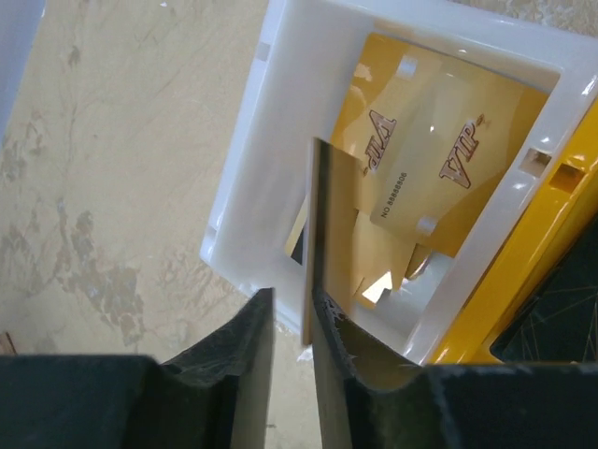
Compare the depth of the surface at (563, 265) and the surface at (87, 261); which is closer to the camera?
The surface at (563, 265).

which one is more distant the surface at (469, 52) or the surface at (462, 387)
The surface at (469, 52).

How far away does the surface at (30, 34) sit from the point where this was shot?
About 16.4 inches.

Is the surface at (221, 74) further away from the camera than the surface at (508, 294)? Write 1 for yes and 0 for no.
1

Estimate, in the real 3D scene, the distance from the surface at (87, 261) to the surface at (469, 52).
About 16.6 inches.

What's the spatial distance between the surface at (563, 265) and the surface at (508, 294)?
About 2.5 inches.

